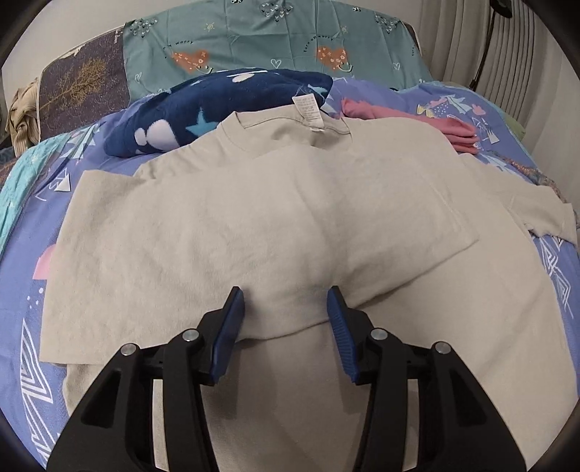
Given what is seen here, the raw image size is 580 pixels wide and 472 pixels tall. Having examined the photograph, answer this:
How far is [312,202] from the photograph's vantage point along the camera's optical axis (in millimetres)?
152

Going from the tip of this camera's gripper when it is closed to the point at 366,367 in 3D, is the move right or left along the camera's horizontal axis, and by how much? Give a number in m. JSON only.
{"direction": "right", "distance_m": 0.027}

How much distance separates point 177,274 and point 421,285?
15.2 cm

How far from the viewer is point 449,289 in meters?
0.12

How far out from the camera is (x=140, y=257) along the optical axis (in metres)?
0.13

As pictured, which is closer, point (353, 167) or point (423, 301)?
point (423, 301)

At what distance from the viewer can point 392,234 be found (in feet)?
0.49

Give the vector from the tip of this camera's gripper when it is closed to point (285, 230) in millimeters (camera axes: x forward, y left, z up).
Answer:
(10, 1, 39)

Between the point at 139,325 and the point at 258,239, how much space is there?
89 mm

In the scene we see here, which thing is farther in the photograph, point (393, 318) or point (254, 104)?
point (254, 104)

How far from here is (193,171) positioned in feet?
0.63

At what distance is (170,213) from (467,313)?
0.23m

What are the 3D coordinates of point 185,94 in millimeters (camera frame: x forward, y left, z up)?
(254, 149, 208)

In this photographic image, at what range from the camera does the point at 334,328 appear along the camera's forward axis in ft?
0.32

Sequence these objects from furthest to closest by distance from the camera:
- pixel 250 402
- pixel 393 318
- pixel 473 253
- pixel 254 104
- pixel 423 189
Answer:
pixel 254 104, pixel 423 189, pixel 473 253, pixel 393 318, pixel 250 402

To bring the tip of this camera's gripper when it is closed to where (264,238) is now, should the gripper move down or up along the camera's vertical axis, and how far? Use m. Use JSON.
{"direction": "up", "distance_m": 0.033}

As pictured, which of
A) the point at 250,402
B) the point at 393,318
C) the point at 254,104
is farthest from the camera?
the point at 254,104

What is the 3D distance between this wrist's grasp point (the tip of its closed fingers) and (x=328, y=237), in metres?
0.04

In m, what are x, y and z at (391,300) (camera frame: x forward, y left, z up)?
(0.117, -0.062, -0.038)

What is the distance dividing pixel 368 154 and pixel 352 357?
8.27 inches

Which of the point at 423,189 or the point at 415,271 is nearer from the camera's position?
the point at 415,271

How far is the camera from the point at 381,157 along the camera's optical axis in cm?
21.6

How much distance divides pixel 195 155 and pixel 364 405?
246mm

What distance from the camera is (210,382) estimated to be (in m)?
0.06

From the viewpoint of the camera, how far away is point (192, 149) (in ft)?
0.70

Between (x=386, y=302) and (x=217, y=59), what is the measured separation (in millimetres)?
936

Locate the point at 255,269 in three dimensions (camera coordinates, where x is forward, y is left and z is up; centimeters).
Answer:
(12.4, 1.8, -1.9)
